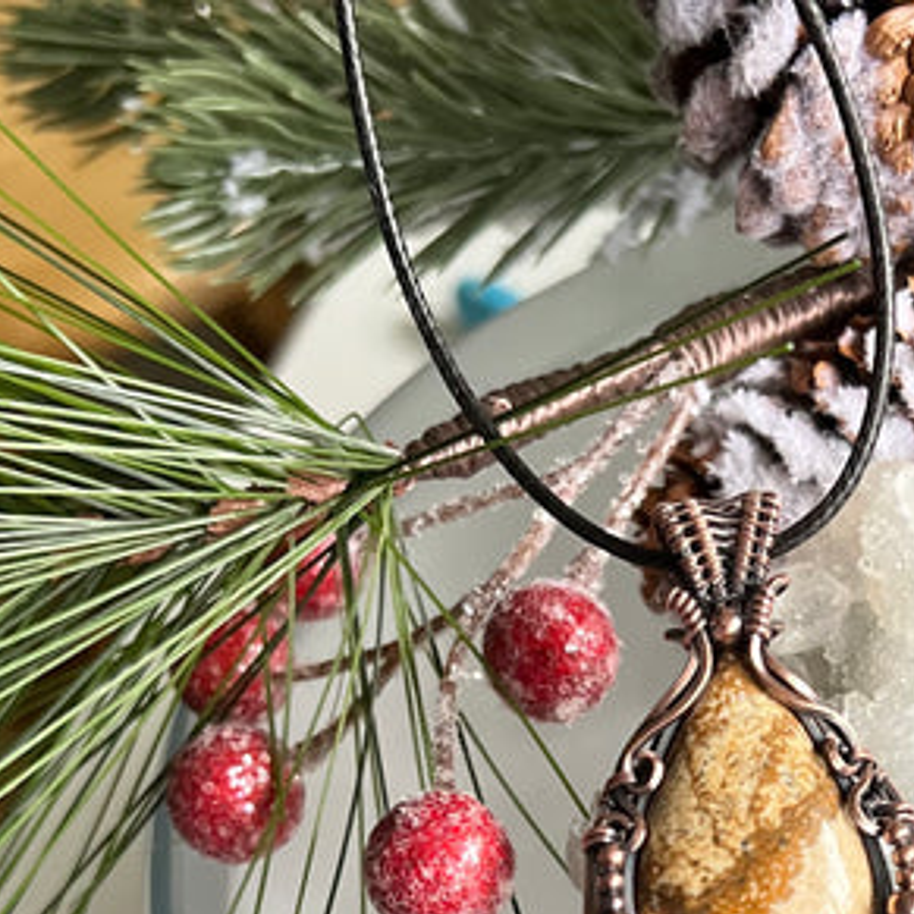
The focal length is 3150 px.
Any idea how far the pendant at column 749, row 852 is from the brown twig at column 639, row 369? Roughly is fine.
about 5 cm
